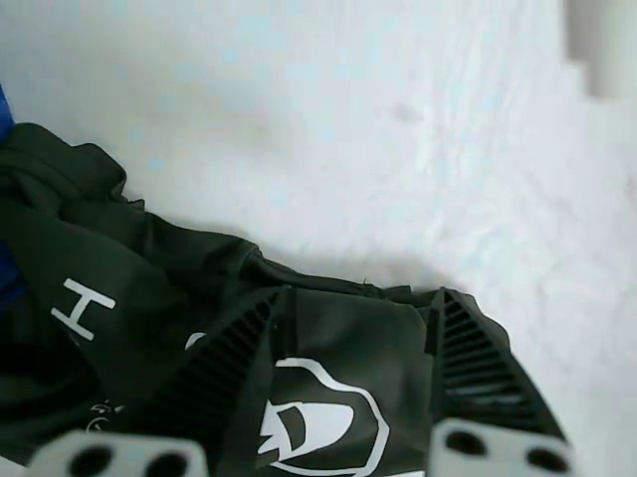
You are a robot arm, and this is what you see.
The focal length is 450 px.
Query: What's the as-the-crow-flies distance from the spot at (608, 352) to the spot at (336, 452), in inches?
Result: 5.2 inches
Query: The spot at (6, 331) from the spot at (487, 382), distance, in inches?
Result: 8.8 inches
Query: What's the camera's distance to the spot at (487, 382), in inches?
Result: 3.6 inches
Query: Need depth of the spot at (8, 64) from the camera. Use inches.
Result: 7.6 inches
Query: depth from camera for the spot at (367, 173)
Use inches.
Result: 7.6 inches
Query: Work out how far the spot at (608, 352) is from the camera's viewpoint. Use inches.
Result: 8.1 inches
